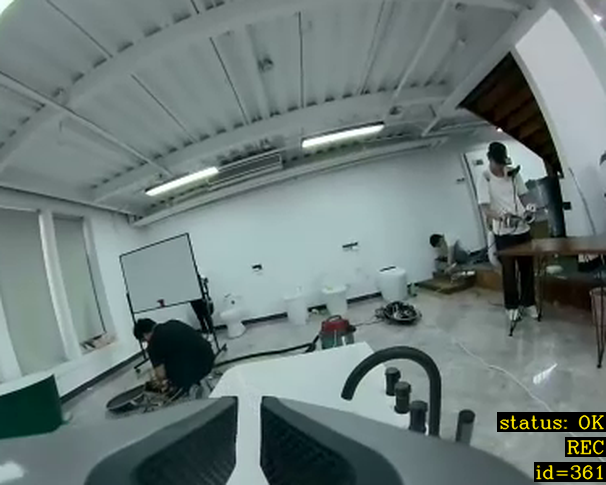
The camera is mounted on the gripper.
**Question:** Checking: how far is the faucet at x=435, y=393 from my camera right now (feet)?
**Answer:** 1.4 ft

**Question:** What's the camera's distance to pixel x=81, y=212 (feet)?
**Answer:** 9.9 ft

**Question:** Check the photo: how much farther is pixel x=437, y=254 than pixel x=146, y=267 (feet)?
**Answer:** 5.8 ft

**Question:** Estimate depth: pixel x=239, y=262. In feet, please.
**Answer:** 15.5 ft

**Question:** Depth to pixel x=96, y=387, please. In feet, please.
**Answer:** 7.3 ft

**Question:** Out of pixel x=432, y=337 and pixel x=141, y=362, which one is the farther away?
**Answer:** pixel x=141, y=362

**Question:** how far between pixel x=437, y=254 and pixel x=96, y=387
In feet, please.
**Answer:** 20.7 ft

